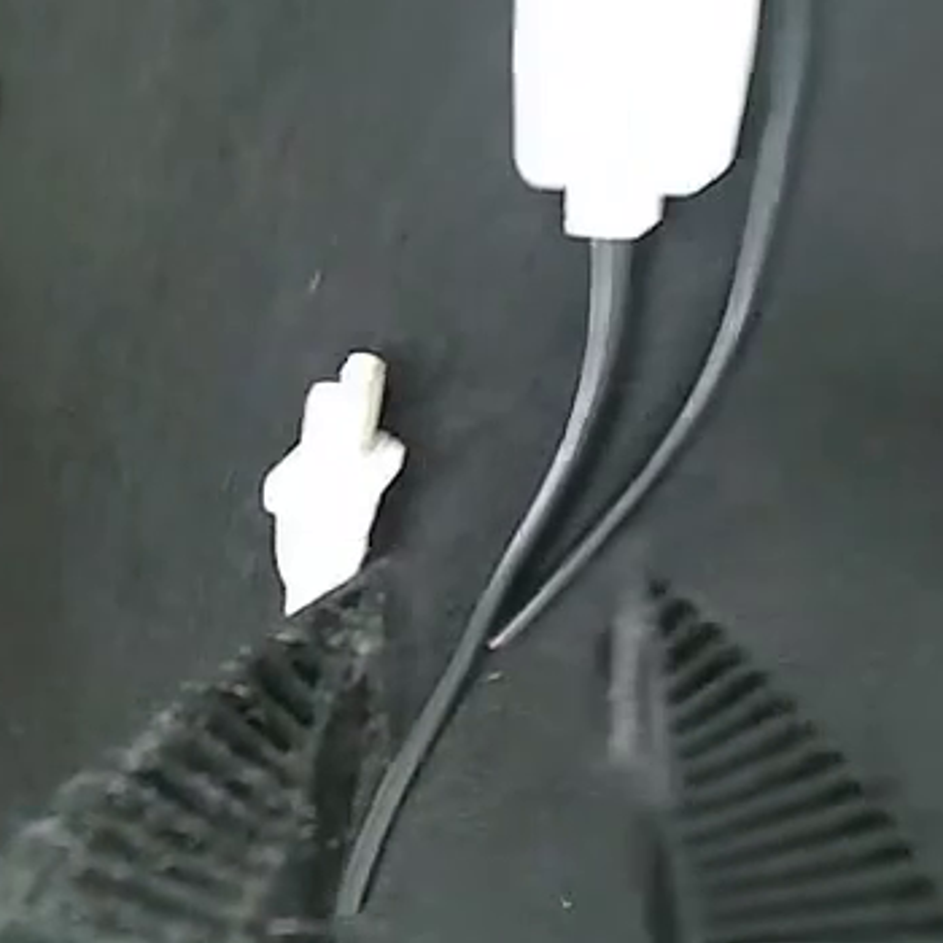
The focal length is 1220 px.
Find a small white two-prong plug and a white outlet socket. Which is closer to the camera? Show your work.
Small white two-prong plug: at (335, 491), depth ≈ 19.1 cm
White outlet socket: at (642, 4), depth ≈ 16.0 cm
Comparison: 16.0 < 19.1
Answer: white outlet socket
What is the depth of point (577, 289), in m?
0.19
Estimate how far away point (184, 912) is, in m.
0.09
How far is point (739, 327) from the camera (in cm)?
19.1
